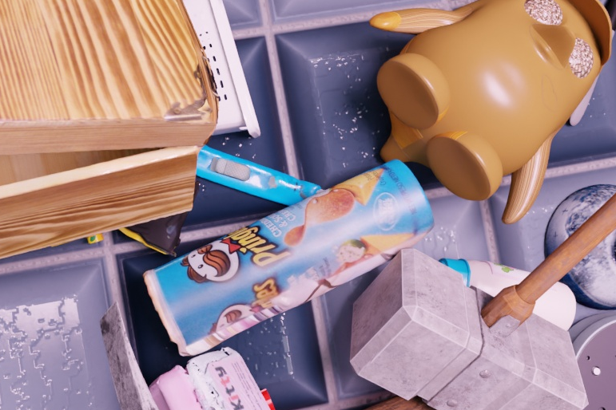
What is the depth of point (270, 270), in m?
0.554
